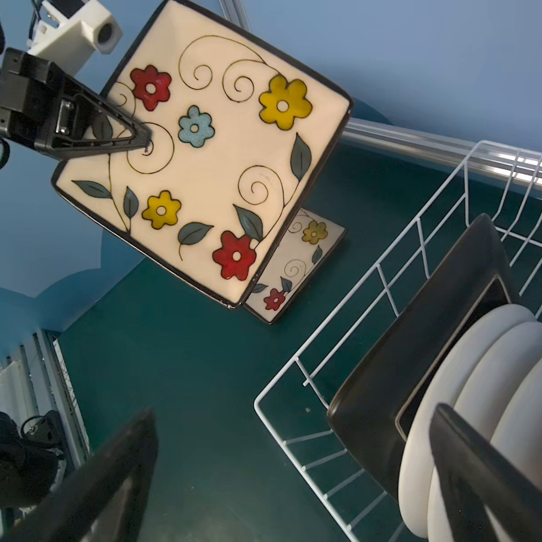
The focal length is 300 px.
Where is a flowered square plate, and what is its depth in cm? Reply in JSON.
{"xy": [201, 198], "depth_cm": 28.0}
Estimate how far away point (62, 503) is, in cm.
6.4
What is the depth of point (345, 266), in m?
0.511
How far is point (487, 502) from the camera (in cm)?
6.5
